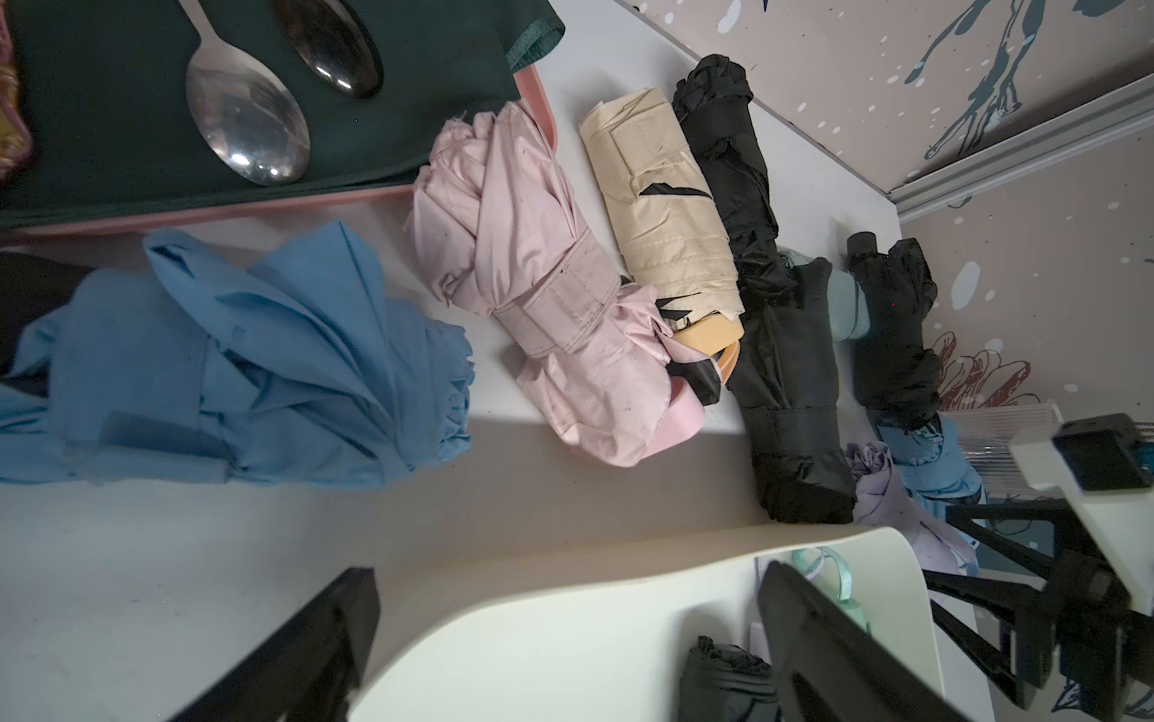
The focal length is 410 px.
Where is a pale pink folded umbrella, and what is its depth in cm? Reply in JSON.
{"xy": [537, 294], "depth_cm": 17.9}
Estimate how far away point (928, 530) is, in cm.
35.3
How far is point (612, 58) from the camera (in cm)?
31.7
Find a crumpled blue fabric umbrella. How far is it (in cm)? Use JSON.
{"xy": [250, 363], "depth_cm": 11.8}
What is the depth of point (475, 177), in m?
0.167
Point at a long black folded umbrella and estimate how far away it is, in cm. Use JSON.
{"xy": [779, 349], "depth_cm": 28.6}
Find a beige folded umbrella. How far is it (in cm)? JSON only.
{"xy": [663, 206], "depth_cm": 25.4}
